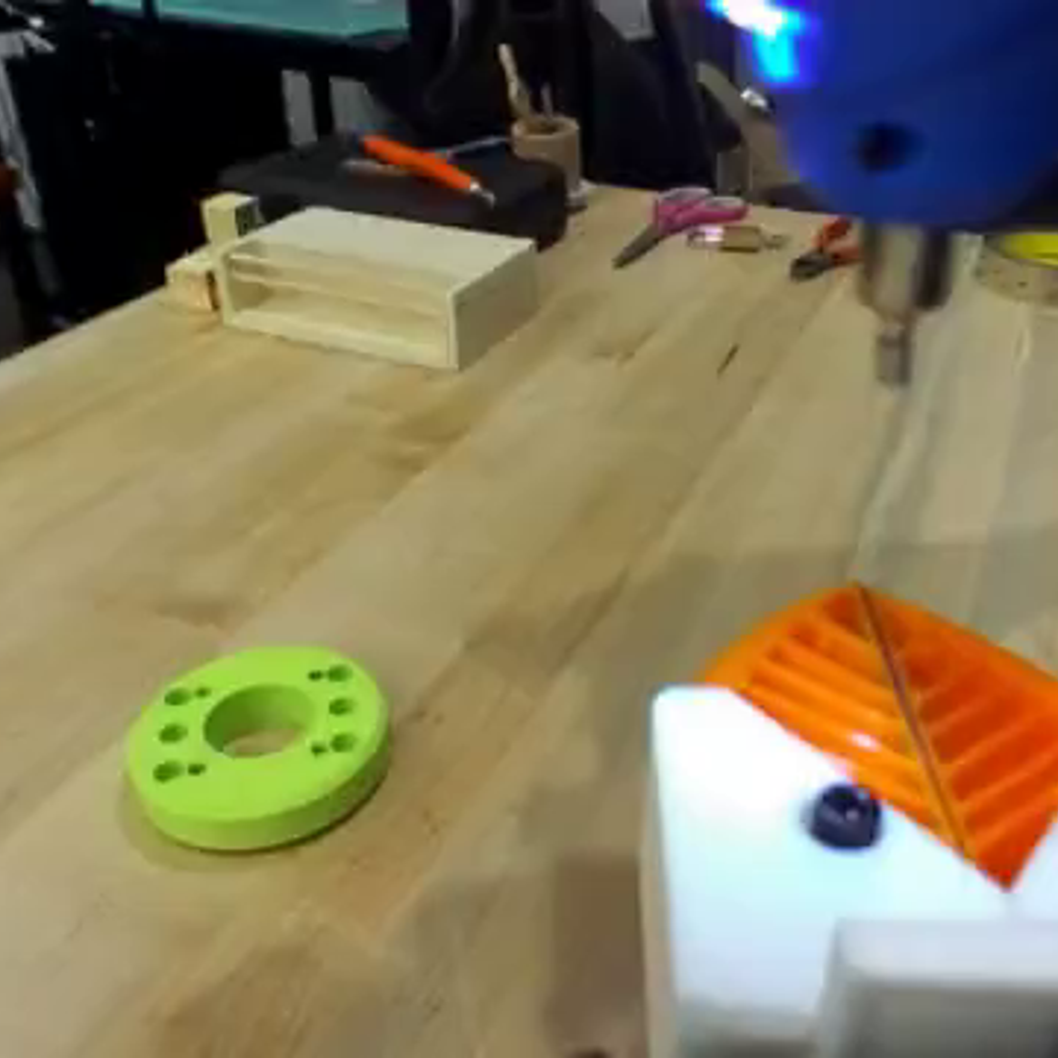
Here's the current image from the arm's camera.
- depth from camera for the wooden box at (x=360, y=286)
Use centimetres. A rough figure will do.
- 69 centimetres
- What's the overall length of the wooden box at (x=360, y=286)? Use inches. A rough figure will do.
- 8 inches
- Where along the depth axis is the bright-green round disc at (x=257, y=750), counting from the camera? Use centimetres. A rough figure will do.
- 39 centimetres
